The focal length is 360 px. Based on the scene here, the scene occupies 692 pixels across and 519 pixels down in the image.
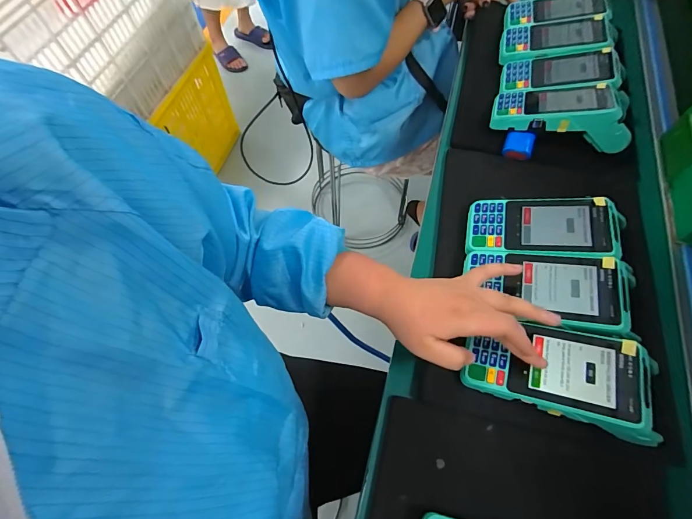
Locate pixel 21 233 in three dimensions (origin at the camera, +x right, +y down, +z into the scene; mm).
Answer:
(-130, -10, 143)

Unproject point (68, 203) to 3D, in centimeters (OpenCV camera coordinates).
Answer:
(-12.1, -2.4, 15.7)

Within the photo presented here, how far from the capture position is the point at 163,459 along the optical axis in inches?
6.84

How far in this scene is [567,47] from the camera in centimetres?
53.3

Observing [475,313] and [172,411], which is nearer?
[172,411]

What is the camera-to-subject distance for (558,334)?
1.127ft

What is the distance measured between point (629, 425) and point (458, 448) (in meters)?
0.141

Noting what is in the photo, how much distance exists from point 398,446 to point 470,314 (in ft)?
0.489

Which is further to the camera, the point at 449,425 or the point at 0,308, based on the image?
the point at 449,425

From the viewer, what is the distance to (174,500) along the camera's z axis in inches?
6.83

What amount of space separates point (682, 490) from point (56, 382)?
0.493 m

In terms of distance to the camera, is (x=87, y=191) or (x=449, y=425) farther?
(x=449, y=425)

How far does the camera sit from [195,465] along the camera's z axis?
188mm

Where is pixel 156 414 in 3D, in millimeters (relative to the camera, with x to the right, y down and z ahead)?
(-95, 78, 180)

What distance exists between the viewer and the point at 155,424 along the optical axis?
17.8 cm

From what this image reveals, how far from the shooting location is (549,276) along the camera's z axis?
368 mm

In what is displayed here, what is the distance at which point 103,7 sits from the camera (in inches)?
33.94

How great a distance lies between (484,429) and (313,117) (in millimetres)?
686

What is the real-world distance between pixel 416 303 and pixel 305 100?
0.592 meters

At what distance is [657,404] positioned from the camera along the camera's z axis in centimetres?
35.6

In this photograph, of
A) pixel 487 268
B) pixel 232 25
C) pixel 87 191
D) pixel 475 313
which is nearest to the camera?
pixel 87 191

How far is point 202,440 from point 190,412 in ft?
0.056

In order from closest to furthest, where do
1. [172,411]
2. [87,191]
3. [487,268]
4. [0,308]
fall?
[0,308] → [87,191] → [172,411] → [487,268]
